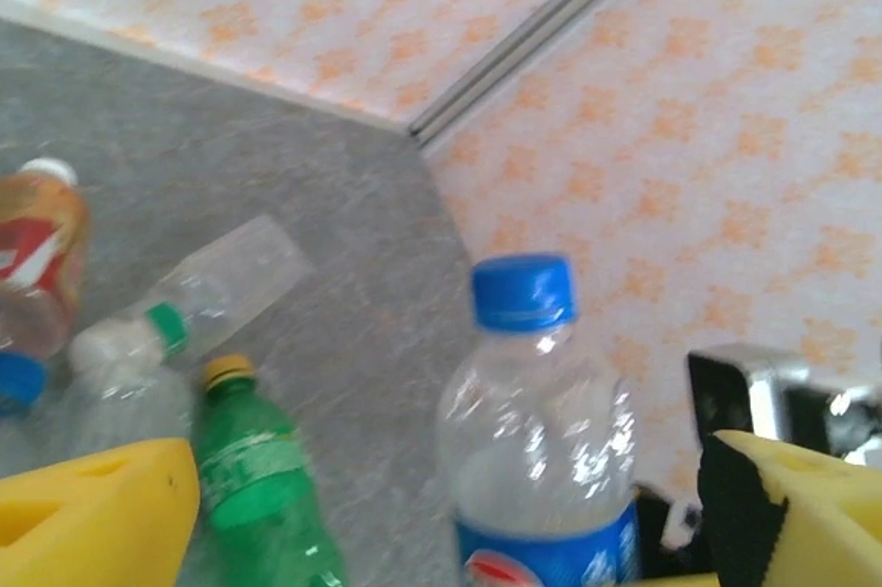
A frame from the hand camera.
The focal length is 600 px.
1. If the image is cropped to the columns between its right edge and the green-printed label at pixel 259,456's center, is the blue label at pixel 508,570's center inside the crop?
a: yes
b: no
a
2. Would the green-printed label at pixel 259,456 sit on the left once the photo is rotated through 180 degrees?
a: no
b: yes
a
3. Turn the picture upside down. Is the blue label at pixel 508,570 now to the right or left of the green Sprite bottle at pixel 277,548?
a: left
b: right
a
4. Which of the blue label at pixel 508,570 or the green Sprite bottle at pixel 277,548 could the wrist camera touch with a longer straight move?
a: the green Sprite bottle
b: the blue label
a
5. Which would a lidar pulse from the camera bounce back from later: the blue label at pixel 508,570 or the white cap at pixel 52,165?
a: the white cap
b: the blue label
a
